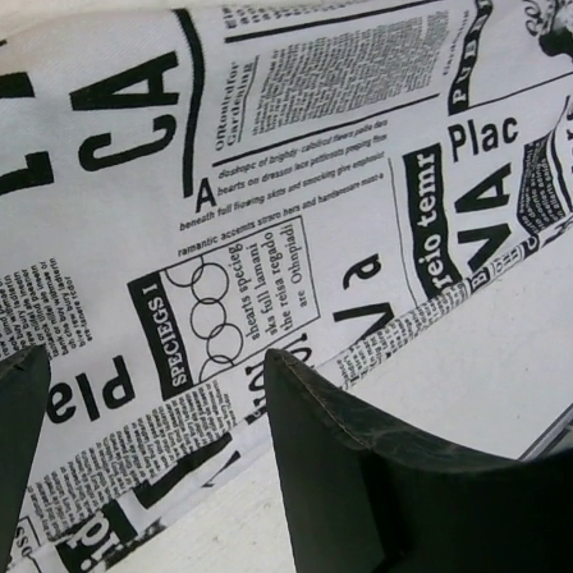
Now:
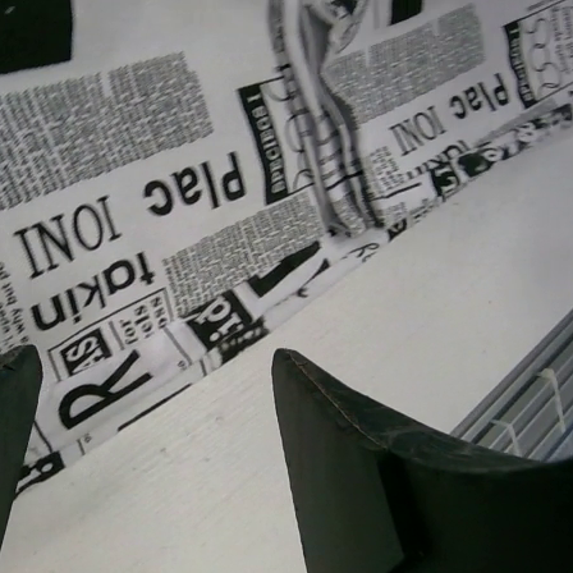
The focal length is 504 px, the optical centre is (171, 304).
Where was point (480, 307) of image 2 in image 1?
[517, 375]
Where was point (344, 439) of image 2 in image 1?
on the gripper
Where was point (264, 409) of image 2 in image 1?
hidden
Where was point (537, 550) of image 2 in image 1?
on the gripper
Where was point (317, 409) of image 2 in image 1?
on the gripper
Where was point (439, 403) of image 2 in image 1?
hidden
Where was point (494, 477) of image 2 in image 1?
on the gripper
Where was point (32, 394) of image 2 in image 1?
on the gripper
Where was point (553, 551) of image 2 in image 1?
on the gripper
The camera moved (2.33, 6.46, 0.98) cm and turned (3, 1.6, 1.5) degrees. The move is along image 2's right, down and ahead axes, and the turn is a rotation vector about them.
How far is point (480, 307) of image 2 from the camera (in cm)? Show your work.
Match in image 1: (517, 375)
Lens distortion: small
Corrected for the turn = (517, 375) rotated by (-3, -1.6, -1.5) degrees = (501, 392)
Parallax in y = 392 − 307 = 85 px
Pixels from centre = 392 − 304 = 88 px
Depth = (focal length × move down − pixels from centre × move ahead) ÷ parallax = (504 × 6.46 − 88 × 0.98) ÷ 85 = (3255.84 − 86.24) ÷ 85 = 3169.6 ÷ 85 = 37.3 cm
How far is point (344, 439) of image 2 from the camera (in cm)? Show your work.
Match in image 1: it moves with the camera, so can't triangulate
Depth by eye ≈ 8.6 cm
